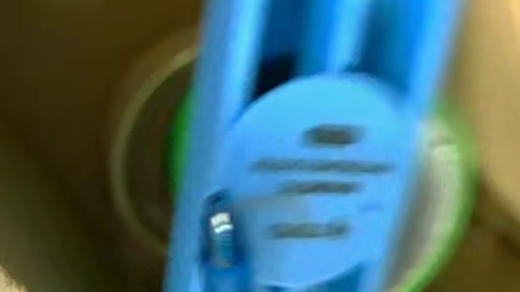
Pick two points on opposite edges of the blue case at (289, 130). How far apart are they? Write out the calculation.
Physical span ≈ 5.5 cm
Edge pixels: (192, 115), (415, 151)
Span in pixels = √((415 - 192)² + (151 - 115)²) = 226 px
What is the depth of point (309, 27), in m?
0.14
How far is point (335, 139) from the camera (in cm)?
14.2
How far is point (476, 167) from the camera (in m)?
0.23
